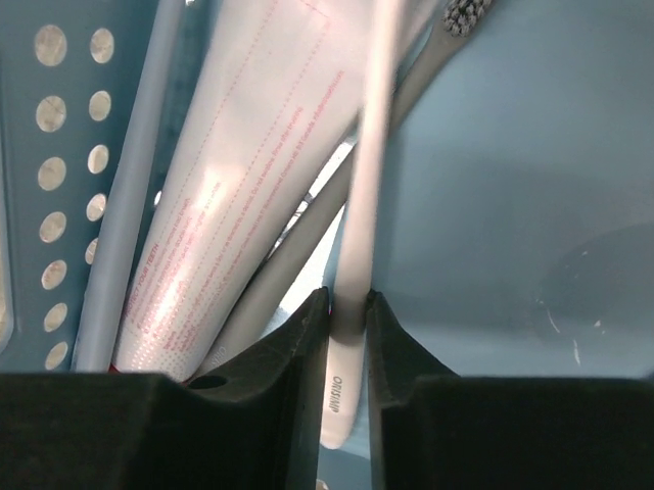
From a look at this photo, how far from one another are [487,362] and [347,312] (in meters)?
0.055

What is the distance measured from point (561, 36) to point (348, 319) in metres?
0.101

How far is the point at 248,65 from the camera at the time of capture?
0.114 metres

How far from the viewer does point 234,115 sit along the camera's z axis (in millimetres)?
118

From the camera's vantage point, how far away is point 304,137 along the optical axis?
0.118 m

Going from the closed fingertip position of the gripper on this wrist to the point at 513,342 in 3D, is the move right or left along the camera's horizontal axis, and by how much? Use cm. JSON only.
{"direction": "right", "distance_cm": 5.7}

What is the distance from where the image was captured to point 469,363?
15.5 cm

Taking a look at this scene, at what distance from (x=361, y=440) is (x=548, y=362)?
79mm

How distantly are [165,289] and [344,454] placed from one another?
0.102m

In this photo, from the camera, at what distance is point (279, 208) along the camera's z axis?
12.6cm

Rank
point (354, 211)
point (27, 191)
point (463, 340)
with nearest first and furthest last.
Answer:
point (27, 191), point (354, 211), point (463, 340)

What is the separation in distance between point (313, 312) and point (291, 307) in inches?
1.54

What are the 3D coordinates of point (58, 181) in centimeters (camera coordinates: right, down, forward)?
(-6.4, -1.5, 11.1)

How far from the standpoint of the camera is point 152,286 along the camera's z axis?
0.134 m

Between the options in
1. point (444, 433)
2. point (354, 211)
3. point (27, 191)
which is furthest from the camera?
point (354, 211)

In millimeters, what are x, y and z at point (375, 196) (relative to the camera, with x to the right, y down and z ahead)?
(14, -14, 129)

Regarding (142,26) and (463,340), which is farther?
(463,340)

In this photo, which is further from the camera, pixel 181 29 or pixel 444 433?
pixel 181 29

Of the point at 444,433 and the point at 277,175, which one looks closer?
the point at 444,433

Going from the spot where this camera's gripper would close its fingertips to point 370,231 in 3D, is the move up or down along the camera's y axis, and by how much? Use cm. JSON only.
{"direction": "up", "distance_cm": 2.2}

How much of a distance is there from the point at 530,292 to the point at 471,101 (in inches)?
2.54

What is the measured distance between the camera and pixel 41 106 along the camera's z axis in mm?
100

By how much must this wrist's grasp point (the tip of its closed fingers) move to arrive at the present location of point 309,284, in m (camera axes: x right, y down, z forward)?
(-0.013, -0.005, 0.002)

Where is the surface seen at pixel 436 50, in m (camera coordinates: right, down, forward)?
(0.029, -0.050, 0.112)

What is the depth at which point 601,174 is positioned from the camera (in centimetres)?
12.0

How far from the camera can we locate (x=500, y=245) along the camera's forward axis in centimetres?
13.4

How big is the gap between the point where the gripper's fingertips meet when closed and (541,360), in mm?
72
